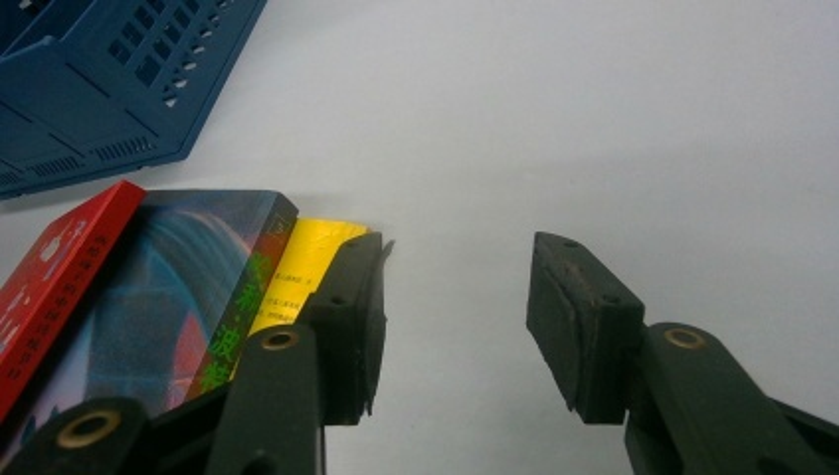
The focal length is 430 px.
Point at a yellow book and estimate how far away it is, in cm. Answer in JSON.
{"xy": [319, 234], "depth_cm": 18.9}
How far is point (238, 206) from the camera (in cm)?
19.1
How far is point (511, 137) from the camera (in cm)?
19.8
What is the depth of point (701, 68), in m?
0.18
